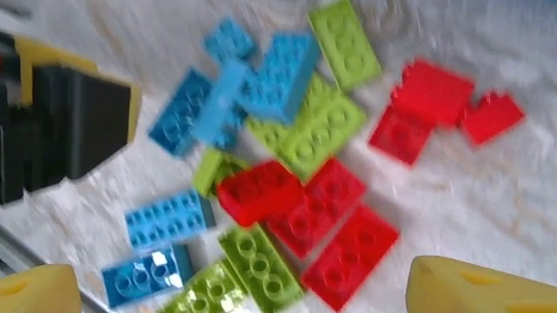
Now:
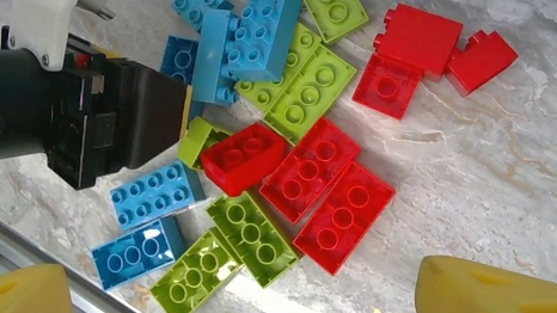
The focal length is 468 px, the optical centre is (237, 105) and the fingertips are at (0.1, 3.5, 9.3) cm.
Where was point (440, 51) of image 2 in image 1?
[452, 105]
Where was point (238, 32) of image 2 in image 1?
[258, 73]
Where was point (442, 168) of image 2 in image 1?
[448, 217]
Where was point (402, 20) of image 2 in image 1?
[417, 73]
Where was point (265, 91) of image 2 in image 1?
[273, 131]
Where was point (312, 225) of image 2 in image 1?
[319, 262]
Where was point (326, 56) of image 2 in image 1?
[340, 101]
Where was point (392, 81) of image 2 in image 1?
[405, 131]
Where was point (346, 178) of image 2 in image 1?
[353, 219]
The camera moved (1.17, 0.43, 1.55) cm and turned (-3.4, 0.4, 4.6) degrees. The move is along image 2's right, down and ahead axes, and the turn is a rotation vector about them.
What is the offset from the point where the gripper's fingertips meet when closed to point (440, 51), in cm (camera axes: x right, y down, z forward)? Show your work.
In image 1: (452, 105)
Lens distortion: small
Corrected for the turn = (452, 105) rotated by (3.4, -0.4, -4.6) degrees = (447, 60)
Parallax in y = 60 - 51 = 9 px, too small to triangulate
Depth ≈ 26.4 cm
Right of the camera = (x - centre x) * depth / focal length = (440 - 237) * 26.4 / 468 = 11.5 cm
Down from the camera = (y - centre y) * depth / focal length = (51 - 105) * 26.4 / 468 = -3.0 cm
Offset = (right, down, depth) - fingertips = (11.5, -3.0, 26.4) - (0.1, 3.5, 9.3) = (11.4, -6.5, 17.1) cm
Between the fingers? no
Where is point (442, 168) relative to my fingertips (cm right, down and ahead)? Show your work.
In image 1: (448, 217)
Lens distortion: small
Corrected for the turn = (448, 217) rotated by (3.4, -0.4, -4.6) degrees = (449, 171)
Parallax in x = 449 - 442 = 7 px, too small to triangulate
Depth ≈ 28.5 cm
Right of the camera = (x - centre x) * depth / focal length = (442 - 237) * 28.5 / 468 = 12.5 cm
Down from the camera = (y - centre y) * depth / focal length = (168 - 105) * 28.5 / 468 = 3.8 cm
Offset = (right, down, depth) - fingertips = (12.5, 3.8, 28.5) - (0.1, 3.5, 9.3) = (12.4, 0.3, 19.2) cm
Between the fingers? no
